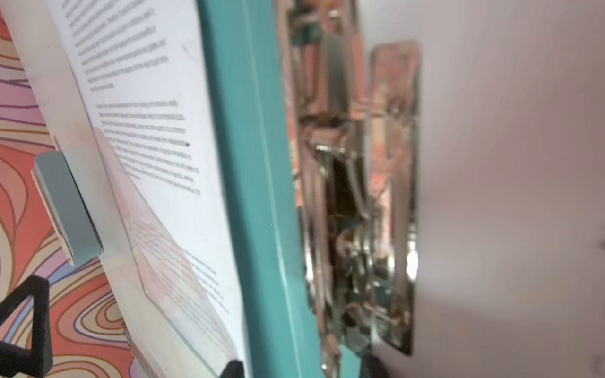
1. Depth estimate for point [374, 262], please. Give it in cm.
7.8
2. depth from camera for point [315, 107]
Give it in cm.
7.1
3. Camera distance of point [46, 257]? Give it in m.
0.543
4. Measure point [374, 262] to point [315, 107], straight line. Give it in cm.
3.7
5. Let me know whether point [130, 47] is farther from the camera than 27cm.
no
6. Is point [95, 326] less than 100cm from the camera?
yes
